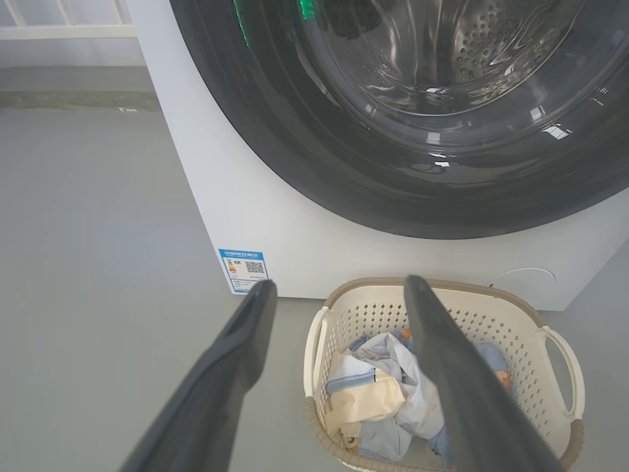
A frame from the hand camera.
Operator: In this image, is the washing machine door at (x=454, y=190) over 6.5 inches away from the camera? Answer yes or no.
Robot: Yes.
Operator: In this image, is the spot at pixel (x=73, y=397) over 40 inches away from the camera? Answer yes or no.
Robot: No.
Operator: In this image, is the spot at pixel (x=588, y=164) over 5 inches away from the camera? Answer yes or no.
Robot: Yes.
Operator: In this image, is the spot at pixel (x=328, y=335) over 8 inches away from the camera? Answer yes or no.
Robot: Yes.
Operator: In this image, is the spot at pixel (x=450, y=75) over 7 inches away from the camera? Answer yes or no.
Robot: Yes.
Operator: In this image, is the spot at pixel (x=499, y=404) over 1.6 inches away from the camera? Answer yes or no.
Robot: Yes.
